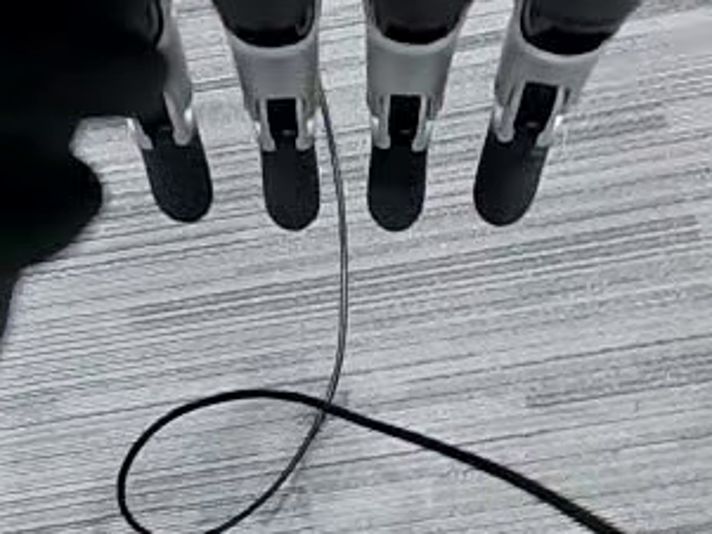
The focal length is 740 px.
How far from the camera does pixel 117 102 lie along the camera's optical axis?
0.231 feet

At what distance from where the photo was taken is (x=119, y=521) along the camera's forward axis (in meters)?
0.580

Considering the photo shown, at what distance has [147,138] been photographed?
18.3cm

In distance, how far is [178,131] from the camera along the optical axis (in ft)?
0.614

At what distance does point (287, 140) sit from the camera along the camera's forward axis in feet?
0.606

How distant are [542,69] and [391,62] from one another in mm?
33

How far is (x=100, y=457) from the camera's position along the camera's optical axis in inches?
23.62

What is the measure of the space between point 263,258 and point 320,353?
0.101 metres

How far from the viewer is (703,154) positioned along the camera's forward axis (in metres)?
0.675

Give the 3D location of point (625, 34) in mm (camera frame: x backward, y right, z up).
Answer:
(-724, 246, 210)

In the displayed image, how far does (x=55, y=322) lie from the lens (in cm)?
64.4

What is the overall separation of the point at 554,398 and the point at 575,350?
0.145 feet

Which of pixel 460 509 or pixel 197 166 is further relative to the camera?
pixel 460 509

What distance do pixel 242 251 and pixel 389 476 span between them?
235mm

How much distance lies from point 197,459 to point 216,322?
4.68 inches

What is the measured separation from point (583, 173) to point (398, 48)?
0.556 metres

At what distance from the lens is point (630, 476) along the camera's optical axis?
578 millimetres

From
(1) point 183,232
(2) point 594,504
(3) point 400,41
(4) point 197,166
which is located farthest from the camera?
(1) point 183,232

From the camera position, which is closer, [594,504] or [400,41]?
[400,41]

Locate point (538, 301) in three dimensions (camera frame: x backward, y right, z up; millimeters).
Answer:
(-634, 153, -30)

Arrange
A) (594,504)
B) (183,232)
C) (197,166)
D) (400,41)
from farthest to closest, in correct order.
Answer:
1. (183,232)
2. (594,504)
3. (197,166)
4. (400,41)

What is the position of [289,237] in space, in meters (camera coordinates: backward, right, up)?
(-0.669, -0.059, 0.025)

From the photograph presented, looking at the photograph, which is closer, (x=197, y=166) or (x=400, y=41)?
(x=400, y=41)
